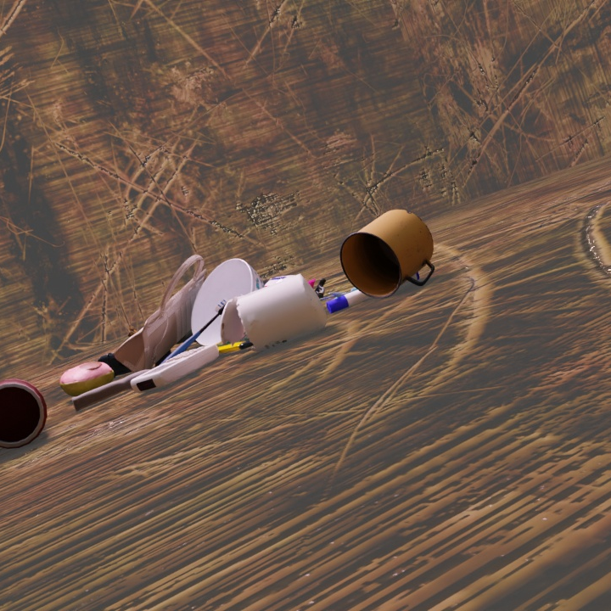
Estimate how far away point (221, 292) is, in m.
1.174
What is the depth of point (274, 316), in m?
0.970
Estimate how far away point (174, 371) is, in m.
1.056
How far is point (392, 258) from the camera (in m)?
1.048
